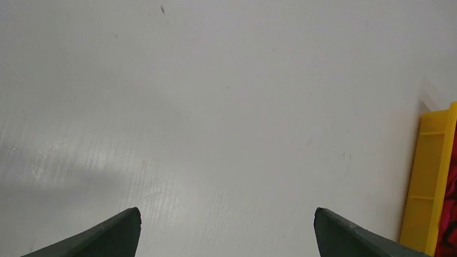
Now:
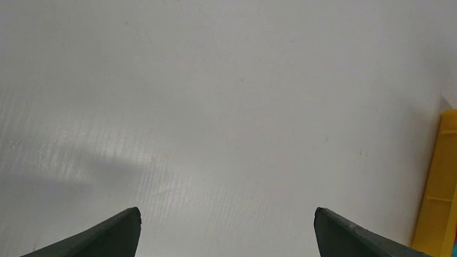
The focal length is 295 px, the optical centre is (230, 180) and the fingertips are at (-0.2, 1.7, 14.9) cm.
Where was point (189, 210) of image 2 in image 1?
[180, 211]
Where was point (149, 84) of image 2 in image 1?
[139, 92]
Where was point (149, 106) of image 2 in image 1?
[139, 112]
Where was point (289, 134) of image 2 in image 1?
[273, 138]
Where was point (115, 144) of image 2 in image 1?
[107, 148]
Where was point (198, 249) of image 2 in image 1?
[189, 248]
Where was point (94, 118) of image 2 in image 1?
[87, 125]
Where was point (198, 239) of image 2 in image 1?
[189, 238]
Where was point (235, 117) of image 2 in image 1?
[221, 122]
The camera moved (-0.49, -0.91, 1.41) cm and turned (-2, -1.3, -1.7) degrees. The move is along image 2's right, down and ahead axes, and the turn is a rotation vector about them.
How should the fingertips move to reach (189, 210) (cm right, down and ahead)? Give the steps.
Match in image 1: (180, 211)
Lens distortion: small
With the camera's turn undone = (180, 211) rotated by (2, 1.3, 1.7) degrees = (186, 199)
Shift in y = 199 - 210 = -11 px
Pixels from centre = 199 - 180 = 19 px
Depth = (focal length * move down - pixels from centre * move ahead) / shift = (295 * (-0.91) - 19 * 1.41) / (-11) = (-268.45 - 26.79) / (-11) = -295.24 / (-11) = 26.8 cm
Right of the camera = (x - centre x) * depth / focal length = (189 - 230) * 26.8 / 295 = -3.7 cm
Down from the camera = (y - centre y) * depth / focal length = (210 - 180) * 26.8 / 295 = 2.7 cm
Offset = (right, down, depth) - fingertips = (-3.7, 2.7, 26.8) - (-0.2, 1.7, 14.9) = (-3.5, 1.0, 11.9) cm
Is that point where the fingertips would close? no
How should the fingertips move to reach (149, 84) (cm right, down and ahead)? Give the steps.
Match in image 1: (139, 92)
Lens distortion: small
With the camera's turn undone = (139, 92) rotated by (2, 1.3, 1.7) degrees = (148, 79)
Shift in y = 79 - 84 = -5 px, too small to triangulate
Depth: about 22.7 cm
Right of the camera = (x - centre x) * depth / focal length = (149 - 230) * 22.7 / 295 = -6.2 cm
Down from the camera = (y - centre y) * depth / focal length = (84 - 180) * 22.7 / 295 = -7.4 cm
Offset = (right, down, depth) - fingertips = (-6.2, -7.4, 22.7) - (-0.2, 1.7, 14.9) = (-6.0, -9.1, 7.8) cm
Is that point where the fingertips would close? no
